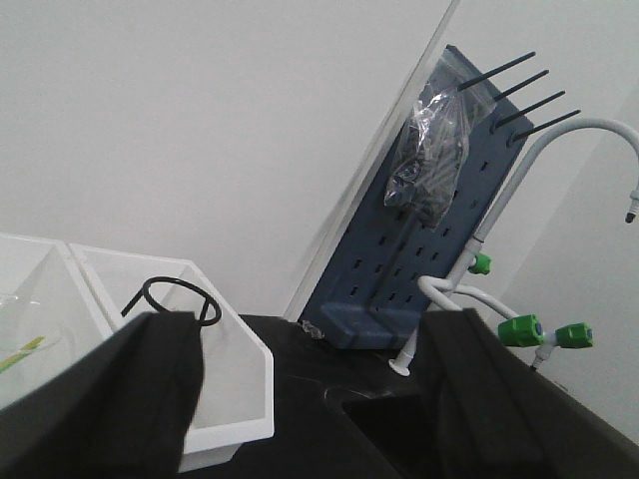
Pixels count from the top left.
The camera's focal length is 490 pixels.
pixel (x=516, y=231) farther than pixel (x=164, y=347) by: 118.6 centimetres.
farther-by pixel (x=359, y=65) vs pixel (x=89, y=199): 17.1 centimetres.
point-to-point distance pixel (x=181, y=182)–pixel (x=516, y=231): 95.3 centimetres.
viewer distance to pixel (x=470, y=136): 94.3 centimetres.
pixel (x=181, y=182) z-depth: 65.7 centimetres.
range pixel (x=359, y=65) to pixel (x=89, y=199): 43.4 centimetres.
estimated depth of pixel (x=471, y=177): 100.4 centimetres.
